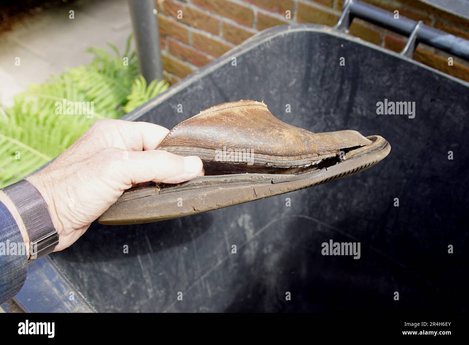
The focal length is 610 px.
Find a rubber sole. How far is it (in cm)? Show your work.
Location: (231, 190)
Endpoints: (98, 220), (389, 152)
Apparent span = sqrt((389 - 98)^2 + (220 - 152)^2) = 299 px
Physical span: about 27.8 cm
Distance from the camera = focal length * physical span / apparent span = 610 * 27.8 / 299 = 56.7 cm
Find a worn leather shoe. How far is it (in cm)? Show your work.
Location: (245, 163)
Endpoints: (98, 219), (381, 137)
Apparent span = sqrt((381 - 98)^2 + (219 - 137)^2) = 295 px
Physical span: about 27.7 cm
Distance from the camera = focal length * physical span / apparent span = 610 * 27.7 / 295 = 57.3 cm
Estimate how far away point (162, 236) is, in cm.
72.8
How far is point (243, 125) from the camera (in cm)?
57.6
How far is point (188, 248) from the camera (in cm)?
77.6
